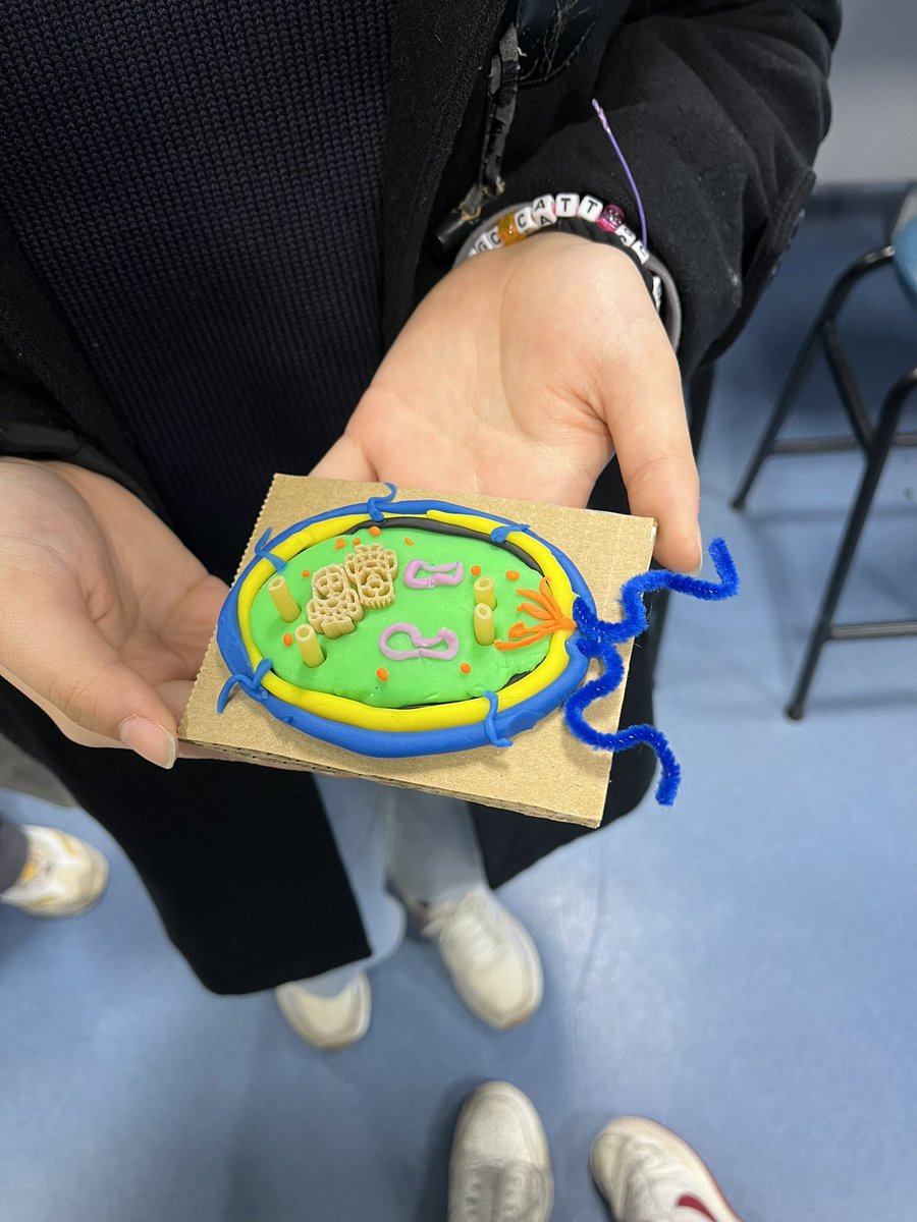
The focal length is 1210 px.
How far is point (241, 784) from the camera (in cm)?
45.1
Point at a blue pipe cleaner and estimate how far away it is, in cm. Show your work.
Pixel: (612, 661)
Edge pixels: (605, 750), (715, 539)
Span in pixels = sqrt((715 - 605)^2 + (750 - 539)^2) = 238 px
True span: about 7.3 cm
Distance from the camera = focal length * true span / span in pixels = 1210 * 7.3 / 238 = 37.1 cm
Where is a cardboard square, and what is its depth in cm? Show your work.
Pixel: (483, 769)
Edge pixels: (190, 703), (630, 652)
Span in pixels = sqrt((630 - 190)^2 + (703 - 652)^2) = 443 px
True span: about 13.8 cm
Distance from the camera = focal length * true span / span in pixels = 1210 * 13.8 / 443 = 37.7 cm
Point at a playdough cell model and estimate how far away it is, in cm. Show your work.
Pixel: (429, 631)
Edge pixels: (220, 617), (734, 592)
Span in pixels = sqrt((734 - 220)^2 + (617 - 592)^2) = 515 px
True span: about 16.3 cm
Distance from the camera = focal length * true span / span in pixels = 1210 * 16.3 / 515 = 38.3 cm
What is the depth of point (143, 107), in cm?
37.5
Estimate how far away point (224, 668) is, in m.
0.389
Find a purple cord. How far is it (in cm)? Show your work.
Pixel: (625, 169)
Edge pixels: (593, 98), (648, 244)
Span in pixels = sqrt((648 - 593)^2 + (244 - 98)^2) = 156 px
True span: about 5.5 cm
Distance from the camera = focal length * true span / span in pixels = 1210 * 5.5 / 156 = 42.7 cm
